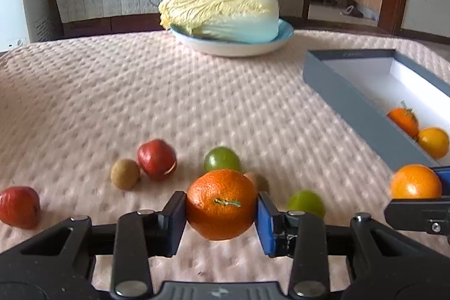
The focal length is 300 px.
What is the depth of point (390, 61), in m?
0.415
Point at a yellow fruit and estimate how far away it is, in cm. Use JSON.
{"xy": [434, 140], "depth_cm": 23.9}
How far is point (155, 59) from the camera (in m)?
0.431
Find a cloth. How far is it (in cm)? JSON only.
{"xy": [48, 118], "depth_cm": 30.0}
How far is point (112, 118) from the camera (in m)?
0.305
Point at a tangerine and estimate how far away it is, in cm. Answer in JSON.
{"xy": [222, 198], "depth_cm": 13.8}
